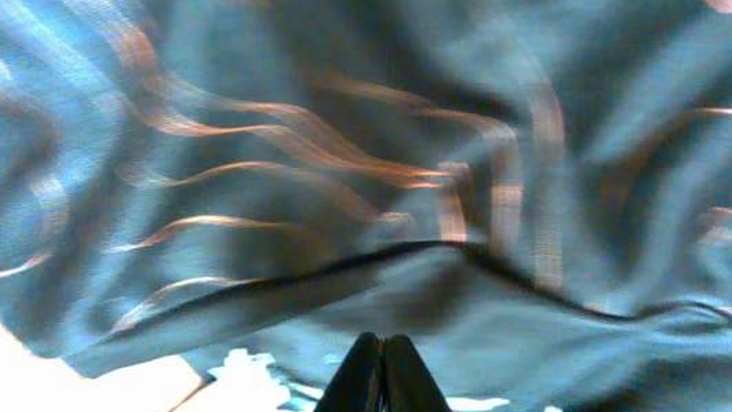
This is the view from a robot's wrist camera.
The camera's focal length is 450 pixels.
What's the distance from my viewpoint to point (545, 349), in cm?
11.2 cm
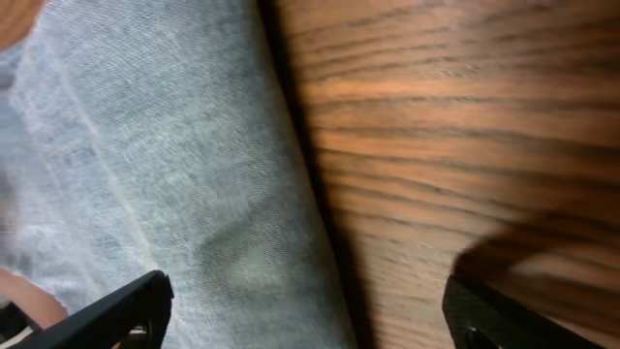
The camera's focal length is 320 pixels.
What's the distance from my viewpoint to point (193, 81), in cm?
9.3 cm
